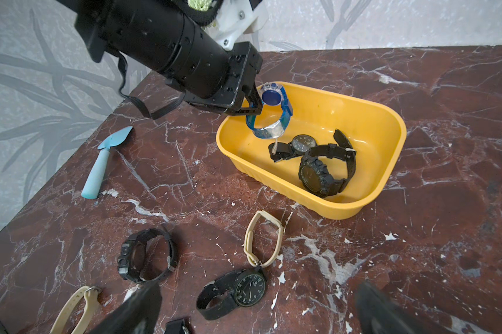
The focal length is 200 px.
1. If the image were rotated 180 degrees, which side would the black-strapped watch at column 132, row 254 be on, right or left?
right
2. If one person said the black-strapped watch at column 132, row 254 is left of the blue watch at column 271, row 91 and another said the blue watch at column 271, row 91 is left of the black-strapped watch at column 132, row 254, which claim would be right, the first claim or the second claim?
the first claim
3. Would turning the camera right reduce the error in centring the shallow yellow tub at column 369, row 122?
yes
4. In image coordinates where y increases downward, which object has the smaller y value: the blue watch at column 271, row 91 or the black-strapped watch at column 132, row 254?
the blue watch
